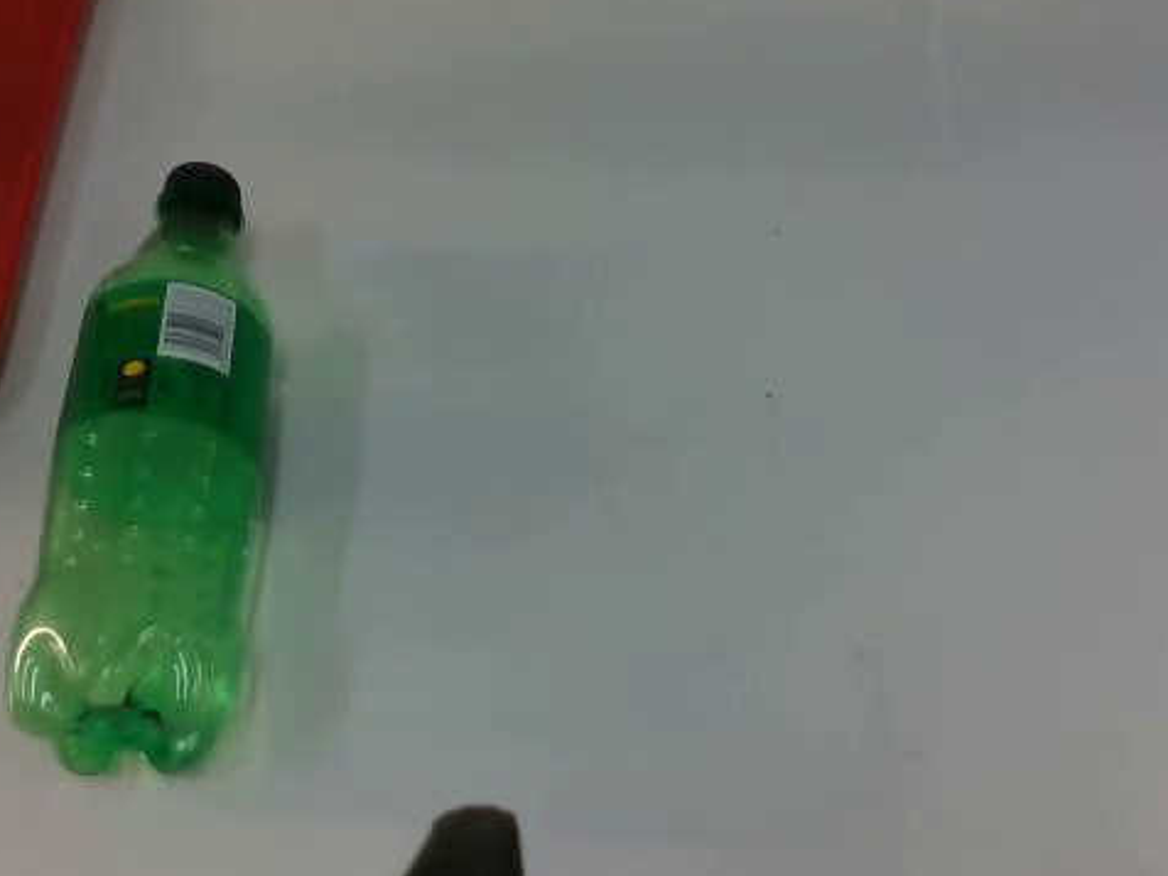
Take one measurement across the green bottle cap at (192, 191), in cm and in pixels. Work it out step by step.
True span: about 2.7 cm
Edges: (165, 186), (240, 200)
Span in the image = sqrt((240 - 165)^2 + (200 - 186)^2) = 76 px
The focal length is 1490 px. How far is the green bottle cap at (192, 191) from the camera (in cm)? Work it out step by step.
Distance = focal length * true span / span in the image = 1490 * 2.7 / 76 = 52.9 cm
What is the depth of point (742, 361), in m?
0.544
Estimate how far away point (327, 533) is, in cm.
50.1
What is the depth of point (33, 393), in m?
0.548
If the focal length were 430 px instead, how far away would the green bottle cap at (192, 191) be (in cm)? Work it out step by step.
Distance = focal length * true span / span in the image = 430 * 2.7 / 76 = 15.3 cm
